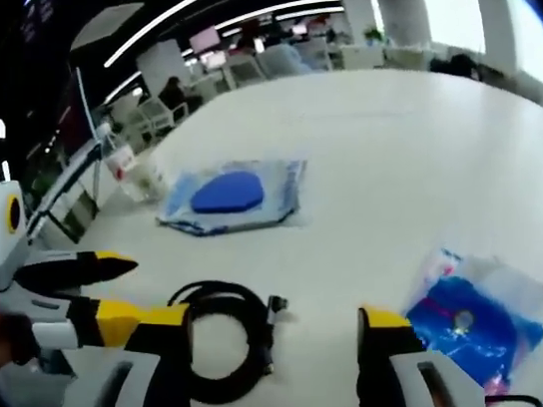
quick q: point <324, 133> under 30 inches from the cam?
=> Yes.
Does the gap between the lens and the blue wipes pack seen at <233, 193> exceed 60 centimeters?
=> No.
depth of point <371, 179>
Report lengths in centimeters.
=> 24.0 centimeters.
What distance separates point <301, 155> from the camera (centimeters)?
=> 31.9 centimeters.
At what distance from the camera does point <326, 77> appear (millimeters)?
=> 722 millimeters.
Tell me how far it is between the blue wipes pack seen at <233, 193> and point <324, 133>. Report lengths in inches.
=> 7.8 inches.
